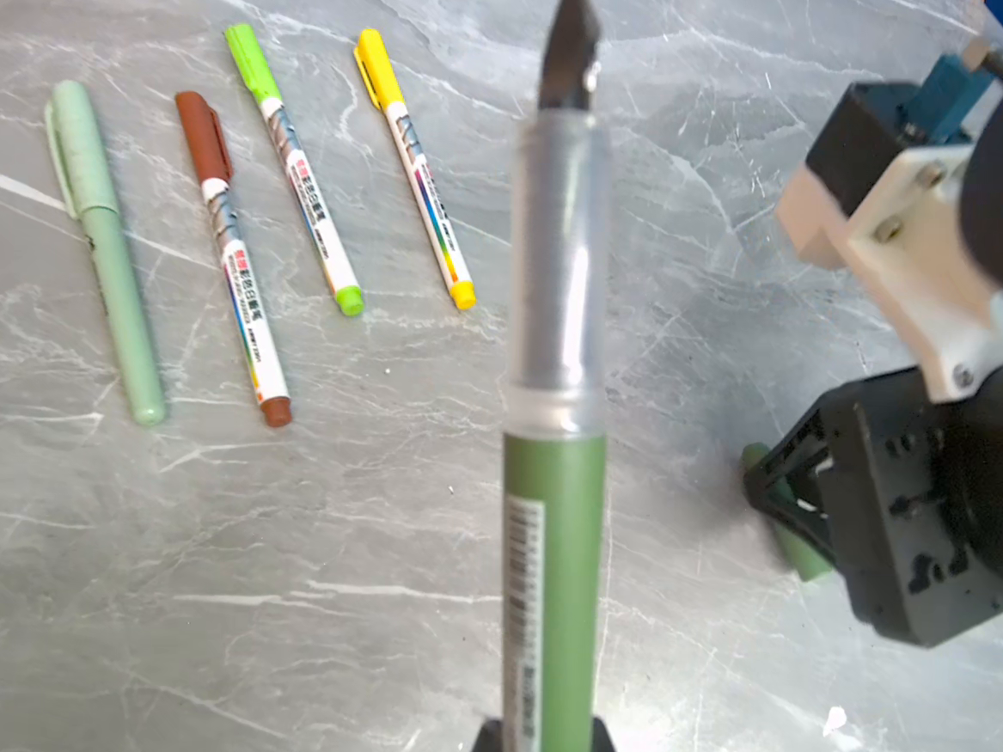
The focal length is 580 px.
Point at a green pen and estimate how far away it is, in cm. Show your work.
Location: (74, 132)
Opposite edges: (59, 83), (152, 425)
Size in the image = sqrt((152 - 59)^2 + (425 - 83)^2) = 354 px
Real size ≈ 13.7 cm
Distance = focal length * real size / size in the image = 580 * 13.7 / 354 = 22.4 cm
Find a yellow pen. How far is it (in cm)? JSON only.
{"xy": [371, 50], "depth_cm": 27.4}
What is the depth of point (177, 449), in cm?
20.2
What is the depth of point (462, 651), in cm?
20.5
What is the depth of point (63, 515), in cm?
18.6
